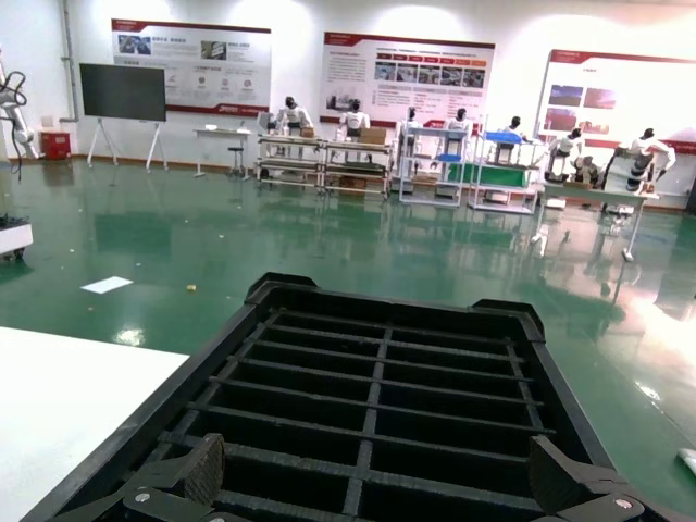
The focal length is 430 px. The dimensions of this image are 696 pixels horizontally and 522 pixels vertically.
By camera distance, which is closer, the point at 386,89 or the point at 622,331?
the point at 622,331

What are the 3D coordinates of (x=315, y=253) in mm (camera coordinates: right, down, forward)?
(-281, -80, 3502)

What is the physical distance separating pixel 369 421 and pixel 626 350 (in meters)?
2.610

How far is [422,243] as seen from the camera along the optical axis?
160.94 inches

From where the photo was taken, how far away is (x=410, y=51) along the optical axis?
6.068 meters

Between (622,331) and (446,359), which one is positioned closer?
(446,359)

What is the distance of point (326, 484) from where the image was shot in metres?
0.291

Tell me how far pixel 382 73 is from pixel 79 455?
6.515 m

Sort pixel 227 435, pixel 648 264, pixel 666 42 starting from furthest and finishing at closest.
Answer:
1. pixel 666 42
2. pixel 648 264
3. pixel 227 435

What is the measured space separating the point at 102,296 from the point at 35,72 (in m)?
5.828

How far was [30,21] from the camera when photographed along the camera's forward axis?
613.3 cm

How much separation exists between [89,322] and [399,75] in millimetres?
5414

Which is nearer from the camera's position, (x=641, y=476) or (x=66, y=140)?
(x=641, y=476)

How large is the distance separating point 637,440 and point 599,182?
3.509 meters

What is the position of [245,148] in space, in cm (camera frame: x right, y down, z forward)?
(-161.4, -177.3, 654.2)

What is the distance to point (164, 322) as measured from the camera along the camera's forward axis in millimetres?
2234

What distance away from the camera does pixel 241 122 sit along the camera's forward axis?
6.580 metres

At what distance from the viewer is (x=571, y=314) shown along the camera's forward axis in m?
2.809

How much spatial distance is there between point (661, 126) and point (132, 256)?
659.2cm

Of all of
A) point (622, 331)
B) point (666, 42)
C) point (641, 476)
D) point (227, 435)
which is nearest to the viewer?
point (227, 435)

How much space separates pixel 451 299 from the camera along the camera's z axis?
9.281 feet

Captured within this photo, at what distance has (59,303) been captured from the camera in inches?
91.11

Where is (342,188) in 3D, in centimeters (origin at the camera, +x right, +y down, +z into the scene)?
(-12.1, -109.8, 625.1)
